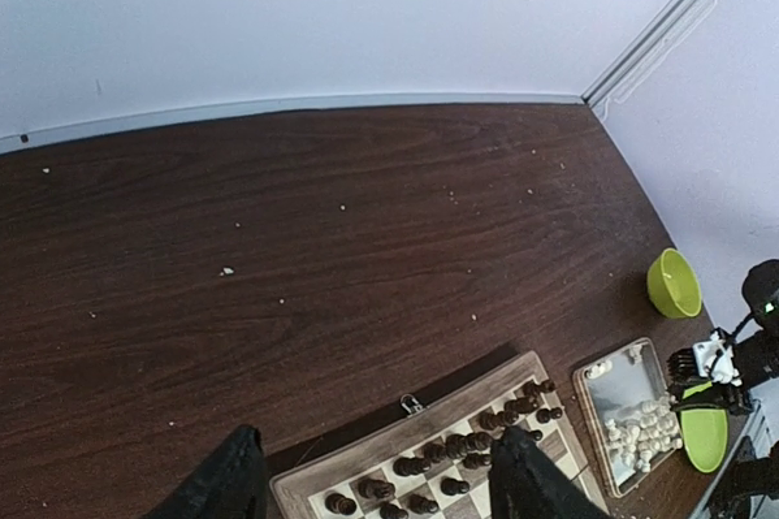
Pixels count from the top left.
Prompt: Is the board near x=303, y=488 left or right of the robot hand?
Response: left

Prompt: What vertical offset, in the gripper frame, lies between the board near x=303, y=488 and the gripper's approach axis in cm? Just the number. Count up as positive.
Response: -21.1

Prompt: How far forward of the tool tip is the board near x=303, y=488, along the tool axis in cm? Just the number.
Response: 11.4

